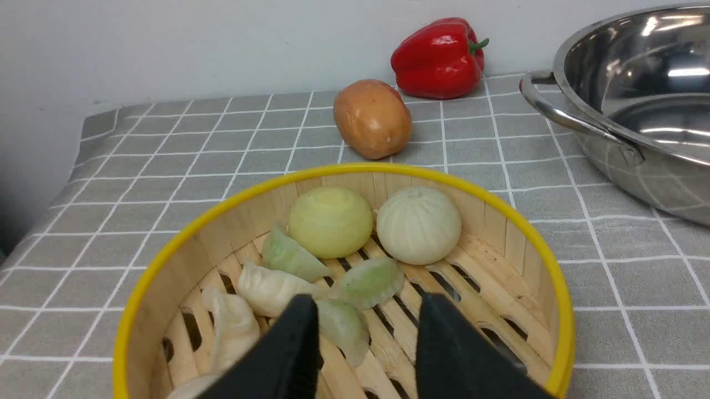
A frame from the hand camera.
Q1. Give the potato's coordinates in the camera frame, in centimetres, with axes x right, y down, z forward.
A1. (1.1, -7.7, 40.9)

